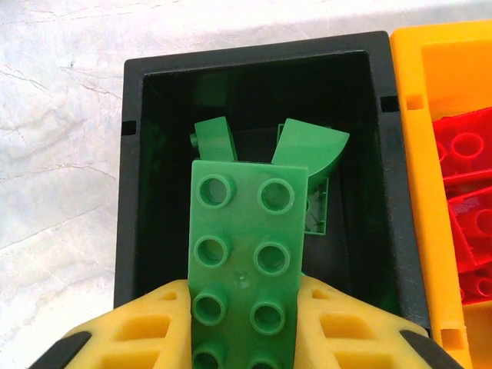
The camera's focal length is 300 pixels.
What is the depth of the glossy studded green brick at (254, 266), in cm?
8.1
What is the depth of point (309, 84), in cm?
15.3
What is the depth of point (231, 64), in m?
0.134
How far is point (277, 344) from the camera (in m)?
0.080
